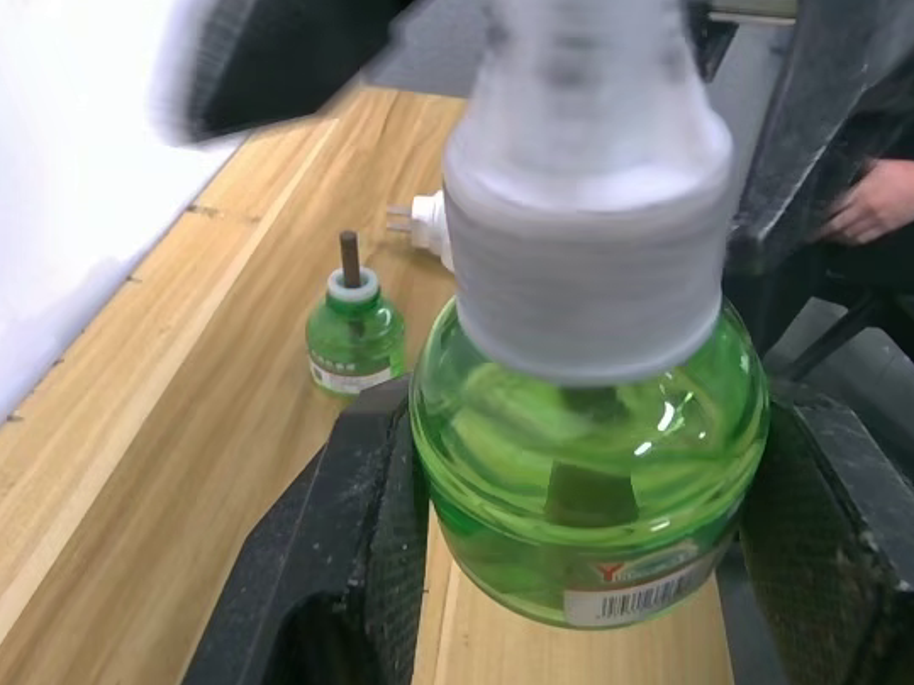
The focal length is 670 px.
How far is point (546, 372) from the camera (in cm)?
6.3
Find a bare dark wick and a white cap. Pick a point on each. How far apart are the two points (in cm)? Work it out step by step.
Bare dark wick: at (350, 261), depth ≈ 28.5 cm
White cap: at (587, 251), depth ≈ 5.4 cm
Difference across the image ≈ 8.1 cm
Depth difference = 28.5 - 5.4 = 23.1 cm
Distance = sqrt(difference across the image^2 + depth difference^2) = sqrt(8.1^2 + 23.1^2) = 24.5 cm
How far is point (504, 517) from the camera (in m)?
0.071
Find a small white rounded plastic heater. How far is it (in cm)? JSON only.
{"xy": [426, 222], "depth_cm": 39.8}
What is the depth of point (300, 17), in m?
0.086
